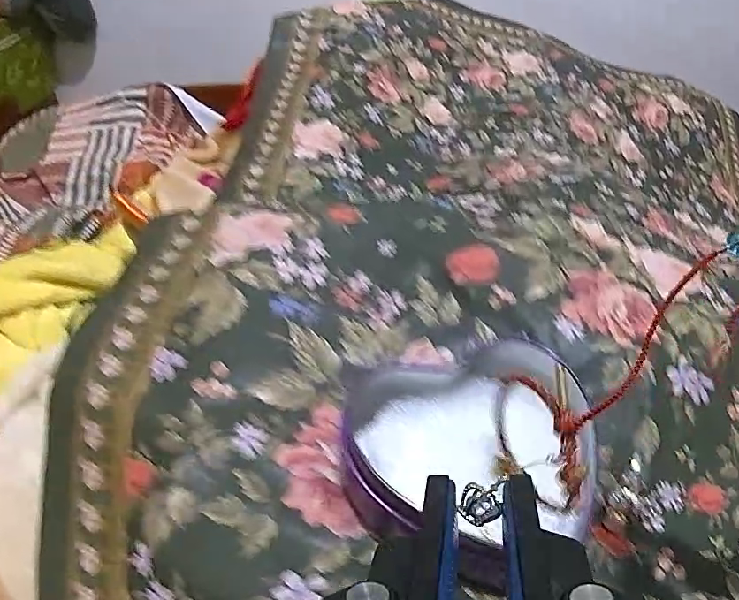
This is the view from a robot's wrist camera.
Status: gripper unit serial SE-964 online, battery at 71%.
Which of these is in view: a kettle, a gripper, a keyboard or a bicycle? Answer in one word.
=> Gripper
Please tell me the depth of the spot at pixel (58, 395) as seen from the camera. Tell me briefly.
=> Estimated at 234 mm.
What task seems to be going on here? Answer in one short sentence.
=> A gripper seems to be picking up or placing a small piece of jewelry at a heart-shaped tin.
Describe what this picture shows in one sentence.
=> A gripper with dark jaws is at a small silvery ornament over a purple-edged heart-shaped tin holding a red cord, on a dark green floral cloth with colorful fabrics piled to the left.
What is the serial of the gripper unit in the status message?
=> SE-964
